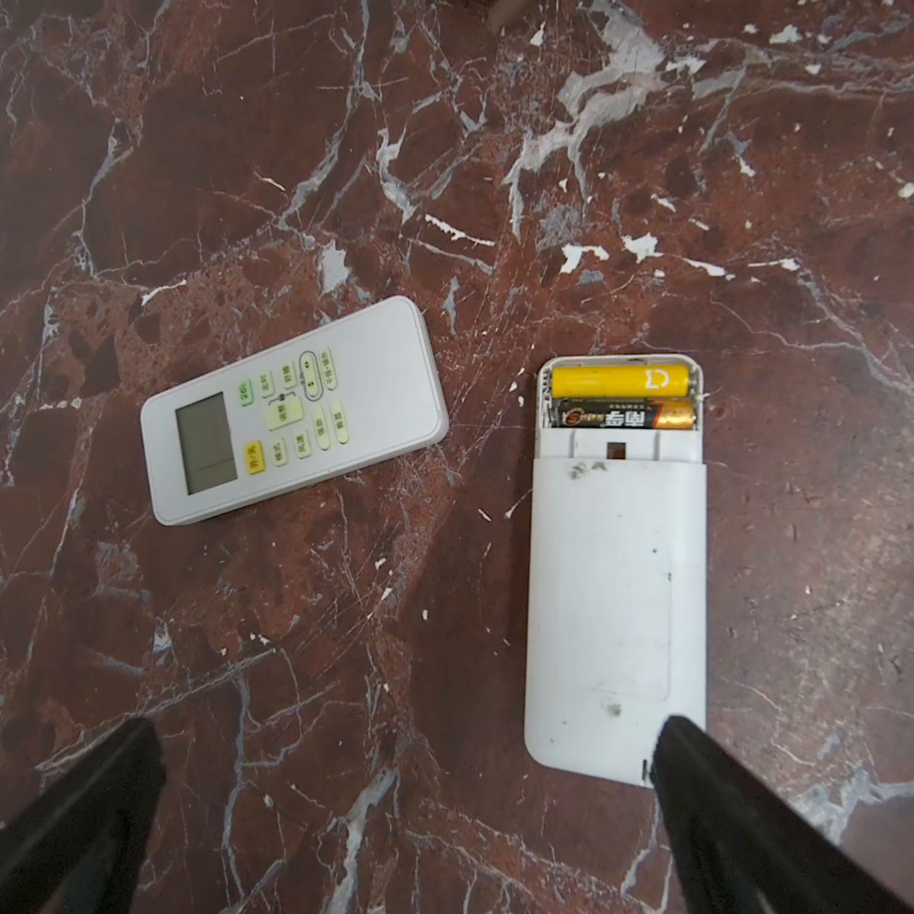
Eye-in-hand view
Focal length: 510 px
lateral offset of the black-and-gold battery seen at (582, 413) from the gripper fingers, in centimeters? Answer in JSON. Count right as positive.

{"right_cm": 6.1}

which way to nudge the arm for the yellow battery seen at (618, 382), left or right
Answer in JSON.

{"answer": "right"}

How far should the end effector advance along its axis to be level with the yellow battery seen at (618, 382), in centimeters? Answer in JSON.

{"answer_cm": 10.2}

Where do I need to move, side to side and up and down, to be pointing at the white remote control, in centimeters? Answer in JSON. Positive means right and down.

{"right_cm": -2.9, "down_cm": -1.4}

